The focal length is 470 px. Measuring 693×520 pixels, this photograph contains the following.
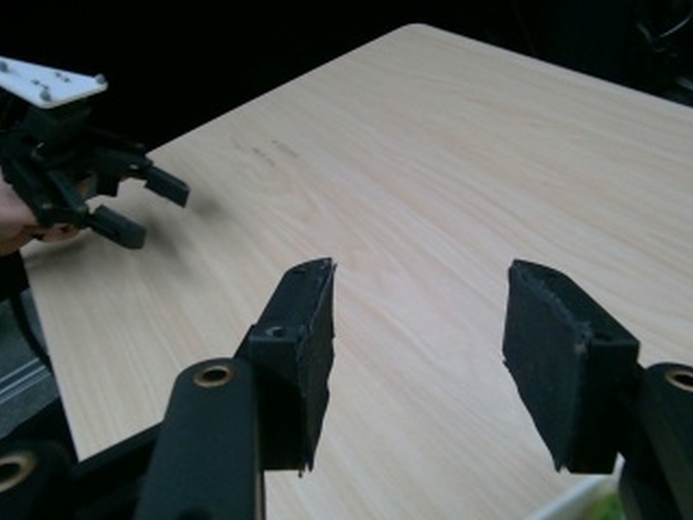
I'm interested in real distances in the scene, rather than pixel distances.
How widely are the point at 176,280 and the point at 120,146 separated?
5.16 inches

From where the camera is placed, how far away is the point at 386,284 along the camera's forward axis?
1.224 ft

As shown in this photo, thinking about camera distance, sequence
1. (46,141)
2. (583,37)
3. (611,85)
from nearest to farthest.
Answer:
(46,141)
(611,85)
(583,37)

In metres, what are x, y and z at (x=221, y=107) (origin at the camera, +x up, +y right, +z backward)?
(0.346, -0.280, -1.082)

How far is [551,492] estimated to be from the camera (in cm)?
24.9

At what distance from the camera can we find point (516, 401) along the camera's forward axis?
0.941 ft

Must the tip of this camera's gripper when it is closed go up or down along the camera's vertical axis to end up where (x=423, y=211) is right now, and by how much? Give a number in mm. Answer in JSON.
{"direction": "up", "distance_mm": 50}

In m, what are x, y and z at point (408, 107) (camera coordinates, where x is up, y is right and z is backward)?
(0.178, 0.073, -0.546)

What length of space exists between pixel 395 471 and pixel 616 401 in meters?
0.23

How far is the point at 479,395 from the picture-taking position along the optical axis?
0.29 m

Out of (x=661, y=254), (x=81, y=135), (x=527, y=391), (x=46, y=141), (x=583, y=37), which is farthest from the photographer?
(x=583, y=37)

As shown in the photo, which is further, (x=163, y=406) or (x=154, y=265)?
(x=154, y=265)

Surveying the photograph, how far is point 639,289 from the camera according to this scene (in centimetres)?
32.0

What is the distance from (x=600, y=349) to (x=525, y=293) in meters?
0.02

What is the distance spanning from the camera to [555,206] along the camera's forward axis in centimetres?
39.1

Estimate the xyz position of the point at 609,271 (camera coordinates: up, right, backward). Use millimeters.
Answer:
(-9, 194, -336)

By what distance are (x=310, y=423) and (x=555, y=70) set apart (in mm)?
581

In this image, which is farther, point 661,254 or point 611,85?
point 611,85

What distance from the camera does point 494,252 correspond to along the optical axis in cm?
37.1

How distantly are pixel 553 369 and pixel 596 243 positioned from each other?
1.060 feet

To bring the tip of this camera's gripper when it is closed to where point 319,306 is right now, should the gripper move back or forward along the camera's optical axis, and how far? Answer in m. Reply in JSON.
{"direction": "back", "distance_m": 0.030}

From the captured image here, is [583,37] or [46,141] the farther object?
[583,37]

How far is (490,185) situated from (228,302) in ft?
0.83

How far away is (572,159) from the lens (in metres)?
0.43

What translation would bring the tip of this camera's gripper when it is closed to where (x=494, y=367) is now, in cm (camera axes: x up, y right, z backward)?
(-6.4, 8.3, -19.4)

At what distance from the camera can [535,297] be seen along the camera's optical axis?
0.08 meters

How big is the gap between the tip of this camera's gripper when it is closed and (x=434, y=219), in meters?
0.31
